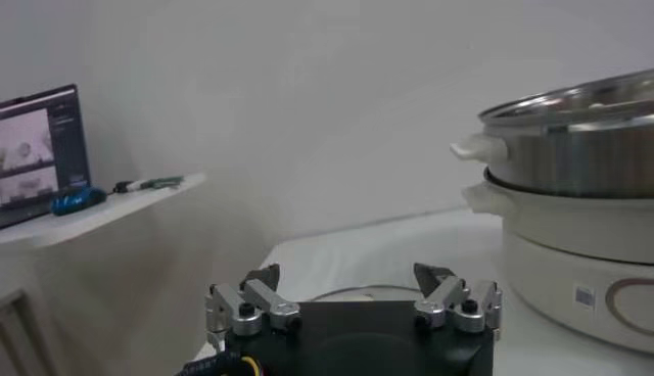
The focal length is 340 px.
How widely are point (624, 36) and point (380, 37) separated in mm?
451

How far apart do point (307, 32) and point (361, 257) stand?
0.475 m

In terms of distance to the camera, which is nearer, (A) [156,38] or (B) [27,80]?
(A) [156,38]

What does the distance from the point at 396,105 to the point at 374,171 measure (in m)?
0.148

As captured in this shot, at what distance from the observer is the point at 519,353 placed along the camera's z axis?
32.4 centimetres

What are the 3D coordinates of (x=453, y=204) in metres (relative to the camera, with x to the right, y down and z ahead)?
(0.273, 0.030, 0.745)

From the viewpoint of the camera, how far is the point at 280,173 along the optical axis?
30.79 inches

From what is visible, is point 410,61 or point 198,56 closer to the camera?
point 410,61

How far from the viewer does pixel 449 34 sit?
66.5cm

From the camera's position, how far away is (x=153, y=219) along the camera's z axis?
856mm

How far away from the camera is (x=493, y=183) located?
37.2cm

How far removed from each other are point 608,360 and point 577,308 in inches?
1.81

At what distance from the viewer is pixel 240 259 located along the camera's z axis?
0.850 m

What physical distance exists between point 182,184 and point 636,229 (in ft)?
2.007

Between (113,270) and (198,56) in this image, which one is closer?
(198,56)

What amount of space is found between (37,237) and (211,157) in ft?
1.439

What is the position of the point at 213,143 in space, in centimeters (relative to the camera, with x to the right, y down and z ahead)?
(-27.5, -11.2, 78.7)

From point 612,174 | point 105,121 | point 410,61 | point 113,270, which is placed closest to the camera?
point 612,174

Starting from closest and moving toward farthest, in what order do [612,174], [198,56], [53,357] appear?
[612,174] < [198,56] < [53,357]

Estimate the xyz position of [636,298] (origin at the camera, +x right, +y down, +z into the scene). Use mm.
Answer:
(249, 87, 270)

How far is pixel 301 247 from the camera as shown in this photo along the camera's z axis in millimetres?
738

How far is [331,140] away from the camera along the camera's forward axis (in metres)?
0.748

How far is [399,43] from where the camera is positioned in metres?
0.682
